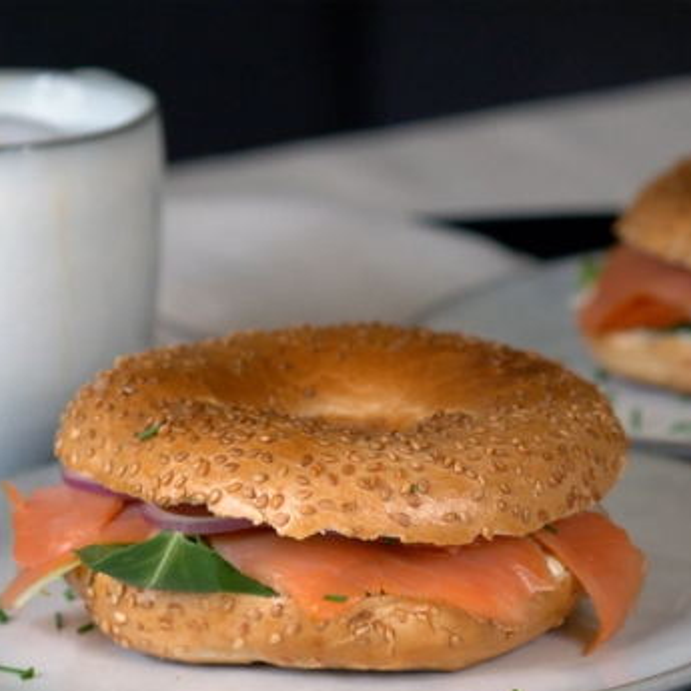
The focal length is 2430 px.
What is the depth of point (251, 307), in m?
0.71
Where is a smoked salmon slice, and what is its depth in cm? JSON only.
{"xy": [349, 563], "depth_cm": 46.5}
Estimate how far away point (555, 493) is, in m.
0.47
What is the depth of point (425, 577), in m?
0.47
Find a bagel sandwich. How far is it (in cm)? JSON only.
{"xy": [331, 499], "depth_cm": 45.2}
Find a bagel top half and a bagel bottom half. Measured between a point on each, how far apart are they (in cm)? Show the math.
Bagel top half: pixel (351, 433), depth ≈ 46.8 cm
Bagel bottom half: pixel (303, 635), depth ≈ 46.0 cm
Difference in the image plane ≈ 3.9 cm
Depth difference = 46.8 − 46.0 = 0.8 cm
Straight-line distance = √(difference in the image plane² + depth difference²) = √(3.9² + 0.8²) = 4.0 cm
